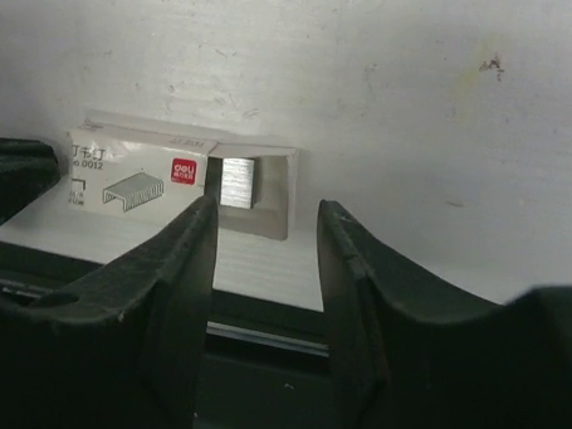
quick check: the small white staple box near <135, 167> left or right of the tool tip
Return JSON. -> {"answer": "left"}
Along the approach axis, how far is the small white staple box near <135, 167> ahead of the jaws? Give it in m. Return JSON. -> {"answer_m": 0.022}
